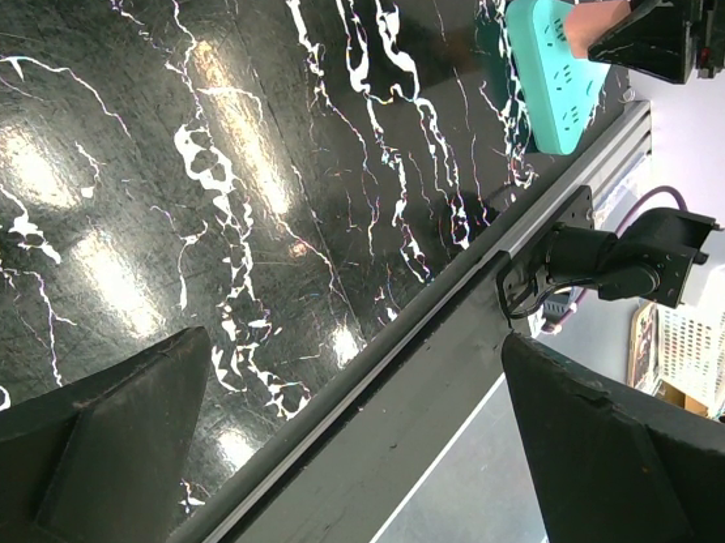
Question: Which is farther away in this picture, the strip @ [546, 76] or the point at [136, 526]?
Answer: the strip @ [546, 76]

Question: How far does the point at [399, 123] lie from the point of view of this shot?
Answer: 37.7 cm

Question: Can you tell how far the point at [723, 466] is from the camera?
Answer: 6.1 cm

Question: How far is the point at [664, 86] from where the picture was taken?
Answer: 67.7 cm

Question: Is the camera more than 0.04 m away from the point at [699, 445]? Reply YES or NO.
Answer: YES

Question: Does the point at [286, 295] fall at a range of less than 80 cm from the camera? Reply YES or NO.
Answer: YES

